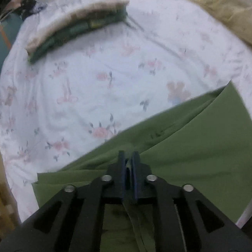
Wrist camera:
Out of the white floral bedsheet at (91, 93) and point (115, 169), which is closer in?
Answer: point (115, 169)
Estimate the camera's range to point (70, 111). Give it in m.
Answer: roughly 0.201 meters
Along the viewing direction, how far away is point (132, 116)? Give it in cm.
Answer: roughly 19.6 centimeters
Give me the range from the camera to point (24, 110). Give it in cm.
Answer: roughly 20.4 centimeters
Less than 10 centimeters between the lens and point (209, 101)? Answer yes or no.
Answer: no
